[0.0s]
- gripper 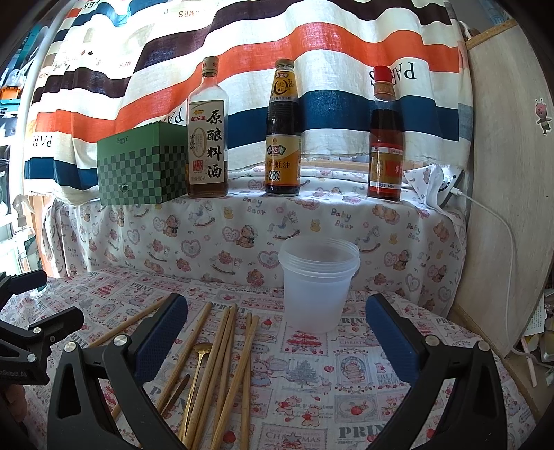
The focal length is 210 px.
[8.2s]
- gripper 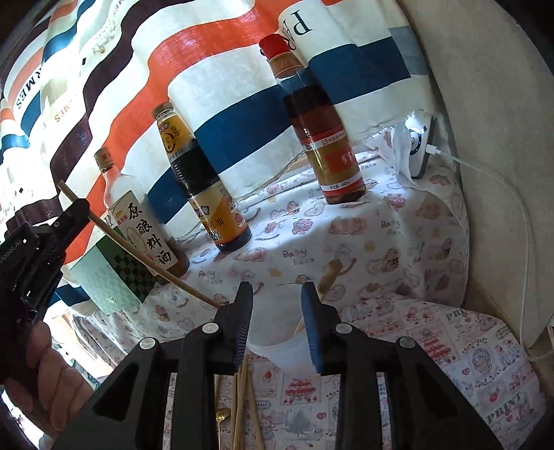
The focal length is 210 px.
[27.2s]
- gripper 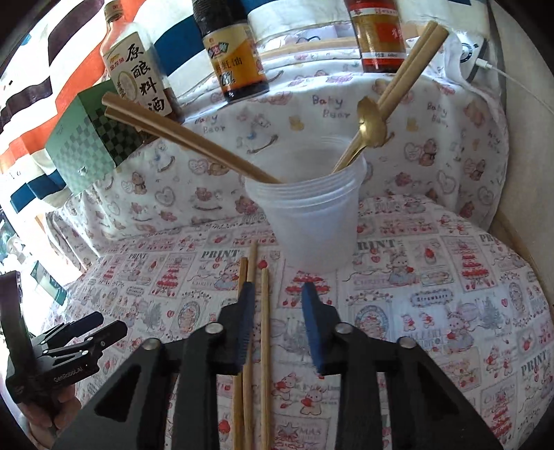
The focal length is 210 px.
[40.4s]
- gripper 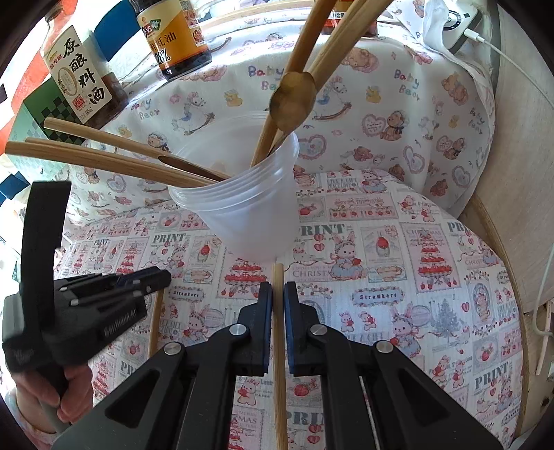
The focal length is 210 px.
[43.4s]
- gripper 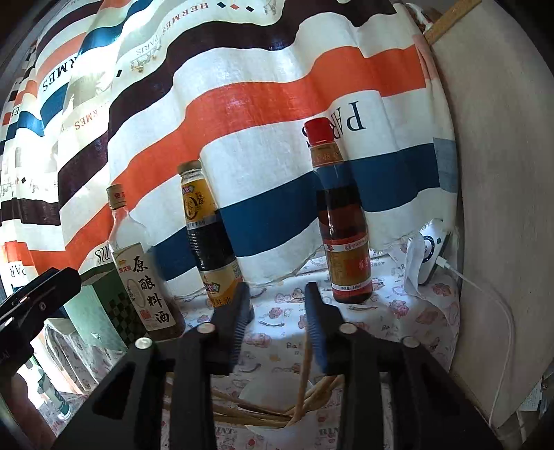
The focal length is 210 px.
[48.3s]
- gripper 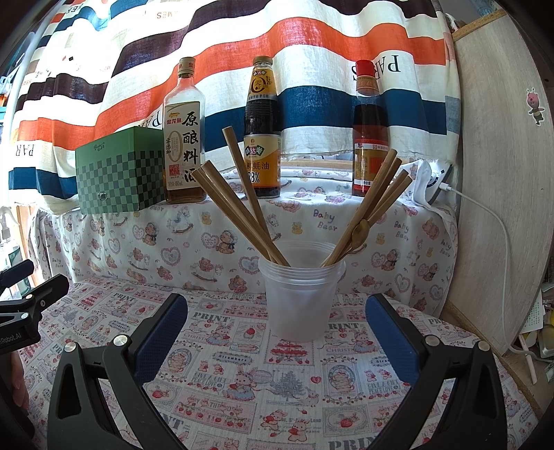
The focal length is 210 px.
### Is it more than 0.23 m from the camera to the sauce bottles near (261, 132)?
Yes

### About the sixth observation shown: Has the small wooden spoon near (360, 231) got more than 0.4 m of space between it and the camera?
No

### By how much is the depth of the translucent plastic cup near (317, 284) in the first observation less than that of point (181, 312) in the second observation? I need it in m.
0.116

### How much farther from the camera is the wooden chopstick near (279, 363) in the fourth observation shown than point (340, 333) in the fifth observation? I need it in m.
0.033

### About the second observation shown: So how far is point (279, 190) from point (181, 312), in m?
0.280

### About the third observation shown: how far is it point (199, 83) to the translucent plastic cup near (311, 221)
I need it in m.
0.273

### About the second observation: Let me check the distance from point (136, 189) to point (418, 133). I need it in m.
0.422

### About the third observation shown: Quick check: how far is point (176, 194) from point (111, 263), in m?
0.219

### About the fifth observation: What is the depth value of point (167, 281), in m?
0.329

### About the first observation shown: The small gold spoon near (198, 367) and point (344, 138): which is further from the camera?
point (344, 138)

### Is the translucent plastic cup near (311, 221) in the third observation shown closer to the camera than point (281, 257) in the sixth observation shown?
Yes

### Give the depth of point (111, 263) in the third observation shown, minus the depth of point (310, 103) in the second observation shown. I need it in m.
0.090

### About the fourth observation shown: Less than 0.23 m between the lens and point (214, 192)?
Yes

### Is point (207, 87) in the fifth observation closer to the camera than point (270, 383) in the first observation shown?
No

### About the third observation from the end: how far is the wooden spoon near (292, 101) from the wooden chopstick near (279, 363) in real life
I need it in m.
0.135

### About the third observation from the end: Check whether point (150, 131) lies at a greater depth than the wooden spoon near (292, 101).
Yes

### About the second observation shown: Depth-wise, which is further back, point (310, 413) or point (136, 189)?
point (136, 189)

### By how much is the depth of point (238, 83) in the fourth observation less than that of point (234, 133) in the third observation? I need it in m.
0.062

